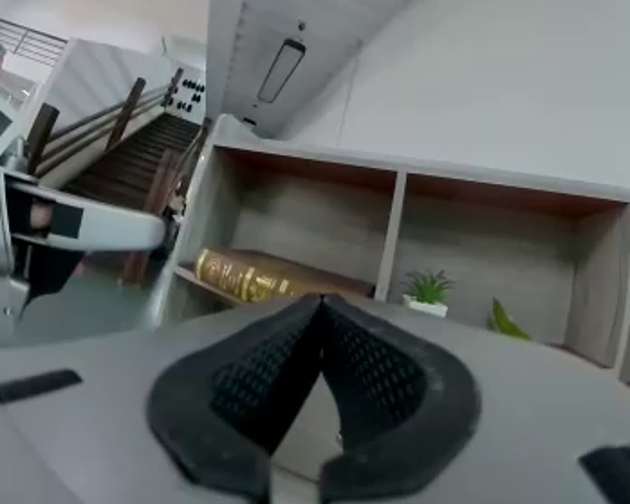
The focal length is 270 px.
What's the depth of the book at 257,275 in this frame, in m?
Its depth is about 0.340 meters.
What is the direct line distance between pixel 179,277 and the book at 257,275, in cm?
Estimated: 17.2 centimeters.
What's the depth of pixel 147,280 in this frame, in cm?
Somewhere near 239.7 centimeters.
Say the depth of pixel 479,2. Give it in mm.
Around 722 millimeters.
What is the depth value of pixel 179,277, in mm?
Depth: 429 millimeters.
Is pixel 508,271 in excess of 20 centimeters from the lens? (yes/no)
Yes
